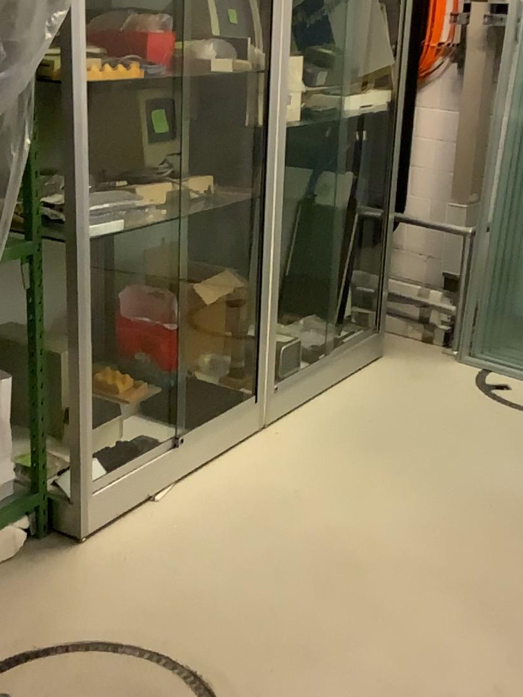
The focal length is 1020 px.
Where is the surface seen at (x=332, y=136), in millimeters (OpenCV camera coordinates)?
(310, -919, 4386)

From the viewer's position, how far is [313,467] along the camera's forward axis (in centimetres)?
351

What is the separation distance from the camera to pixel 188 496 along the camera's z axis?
10.8ft

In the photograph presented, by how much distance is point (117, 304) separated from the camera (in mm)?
3598

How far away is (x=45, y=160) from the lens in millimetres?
2620

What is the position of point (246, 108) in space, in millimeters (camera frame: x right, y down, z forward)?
(-54, -863, 3627)

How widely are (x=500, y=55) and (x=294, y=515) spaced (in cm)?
242

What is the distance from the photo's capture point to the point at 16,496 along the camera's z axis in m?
2.92

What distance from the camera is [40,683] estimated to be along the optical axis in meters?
2.40

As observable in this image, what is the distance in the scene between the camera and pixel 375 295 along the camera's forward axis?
16.3 ft

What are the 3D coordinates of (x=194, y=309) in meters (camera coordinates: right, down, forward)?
(-0.25, -0.15, 3.79)

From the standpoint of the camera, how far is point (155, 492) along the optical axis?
3.29m

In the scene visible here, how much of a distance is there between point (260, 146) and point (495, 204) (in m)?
1.39

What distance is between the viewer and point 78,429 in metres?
2.92
